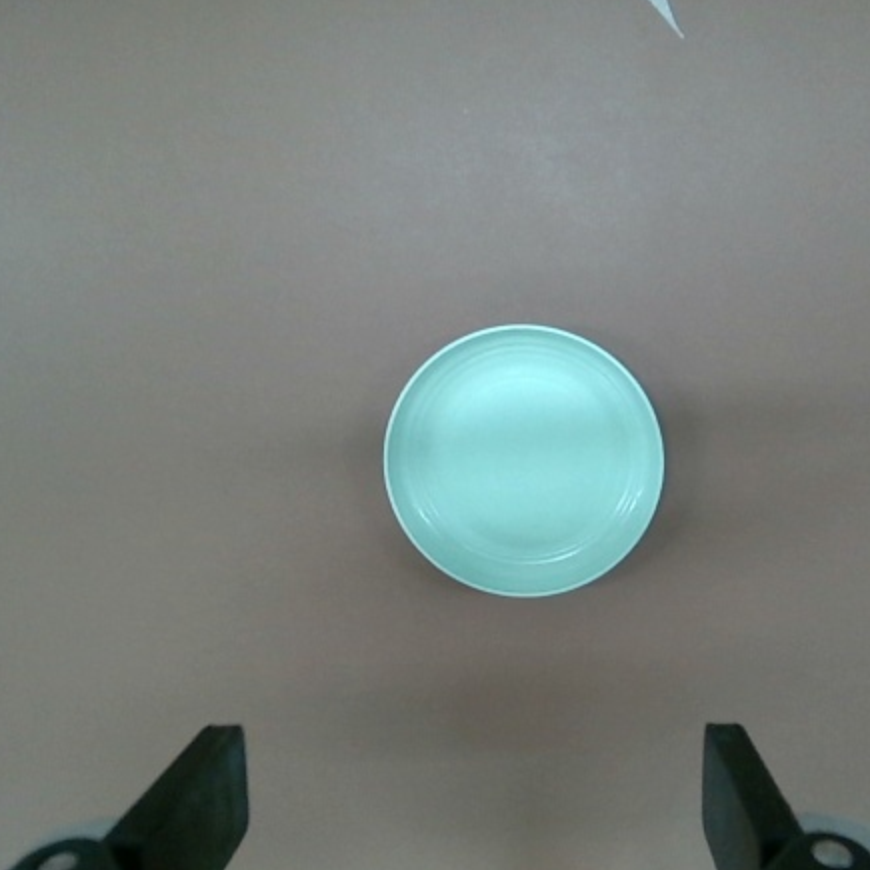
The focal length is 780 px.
Prompt: Width across the green plate located at (523, 459), please. Answer in centimeters. Round it. Digits only.
Response: 20

Prompt: I'd like the distance from the camera to the green plate located at (523, 459). Answer in centimeters. Round it. Digits only.
Response: 56

